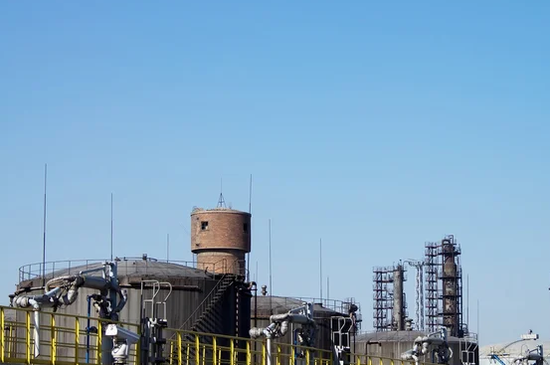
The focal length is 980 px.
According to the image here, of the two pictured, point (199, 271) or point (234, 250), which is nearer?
point (199, 271)

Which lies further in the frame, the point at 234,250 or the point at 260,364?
the point at 234,250

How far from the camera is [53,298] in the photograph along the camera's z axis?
2508 centimetres

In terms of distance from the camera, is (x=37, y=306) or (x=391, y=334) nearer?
(x=37, y=306)

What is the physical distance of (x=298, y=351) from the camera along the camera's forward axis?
1287 inches

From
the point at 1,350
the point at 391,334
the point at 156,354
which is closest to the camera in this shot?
the point at 1,350

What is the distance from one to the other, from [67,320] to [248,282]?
10017mm

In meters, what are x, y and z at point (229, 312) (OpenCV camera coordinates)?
(-1.75, 4.98, 37.44)

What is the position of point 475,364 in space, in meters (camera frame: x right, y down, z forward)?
(12.07, 10.94, 58.79)

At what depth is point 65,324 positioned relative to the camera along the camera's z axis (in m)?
32.3

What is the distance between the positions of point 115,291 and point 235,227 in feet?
104

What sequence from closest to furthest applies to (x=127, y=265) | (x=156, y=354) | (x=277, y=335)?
(x=156, y=354) → (x=277, y=335) → (x=127, y=265)

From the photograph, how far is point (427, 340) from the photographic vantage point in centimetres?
4359

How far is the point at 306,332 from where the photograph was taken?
3339 cm

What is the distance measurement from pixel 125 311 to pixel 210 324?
362 cm

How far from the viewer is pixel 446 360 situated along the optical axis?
4483cm

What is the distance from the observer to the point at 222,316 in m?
36.8

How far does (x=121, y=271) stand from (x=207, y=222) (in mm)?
22069

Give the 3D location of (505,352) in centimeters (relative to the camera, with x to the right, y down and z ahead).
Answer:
(1786, 1317, 7571)

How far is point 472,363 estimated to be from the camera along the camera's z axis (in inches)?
2291

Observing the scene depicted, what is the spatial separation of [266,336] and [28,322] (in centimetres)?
1206

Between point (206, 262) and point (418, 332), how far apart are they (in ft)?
45.5

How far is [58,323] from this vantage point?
32387 millimetres
